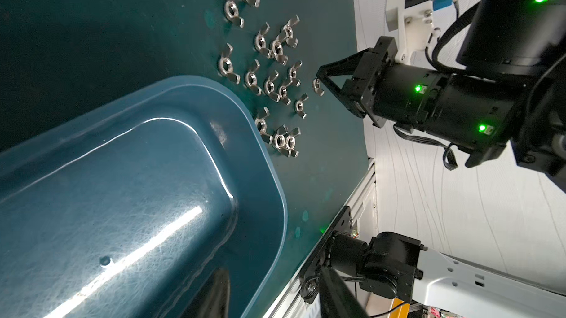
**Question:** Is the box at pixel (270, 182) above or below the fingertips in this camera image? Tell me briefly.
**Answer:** In the camera image, the box at pixel (270, 182) is above the fingertips.

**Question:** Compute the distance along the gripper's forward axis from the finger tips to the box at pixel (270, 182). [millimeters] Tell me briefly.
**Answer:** Still 96 millimetres.

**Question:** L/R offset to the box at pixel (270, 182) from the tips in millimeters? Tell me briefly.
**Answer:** Approximately 5 millimetres left.

